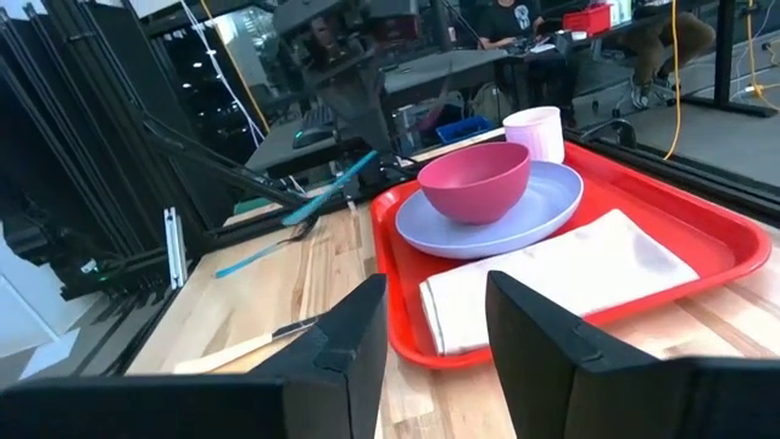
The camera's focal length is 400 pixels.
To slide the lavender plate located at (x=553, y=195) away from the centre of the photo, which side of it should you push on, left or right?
Left.
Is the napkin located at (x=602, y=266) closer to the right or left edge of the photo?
Right.
